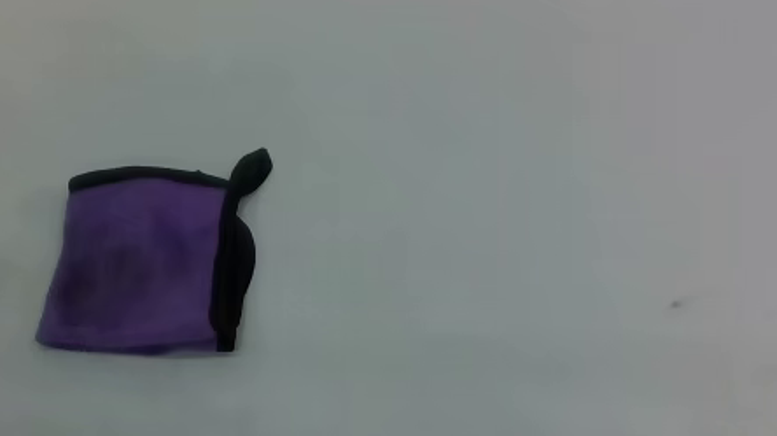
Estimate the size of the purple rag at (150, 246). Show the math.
True span ≈ 11.4 cm
Edges: (63, 231), (253, 264)
Span in pixels = √((253 − 63)² + (264 − 231)²) = 193 px
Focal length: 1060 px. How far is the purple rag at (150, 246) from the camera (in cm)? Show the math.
Depth = focal length × true span ÷ span in pixels = 1060 × 11.4 ÷ 193 = 62.6 cm
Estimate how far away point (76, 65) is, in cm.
68.4
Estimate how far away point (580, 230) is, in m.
0.58
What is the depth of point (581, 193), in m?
0.60
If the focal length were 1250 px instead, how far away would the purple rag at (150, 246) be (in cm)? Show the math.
Depth = focal length × true span ÷ span in pixels = 1250 × 11.4 ÷ 193 = 73.8 cm
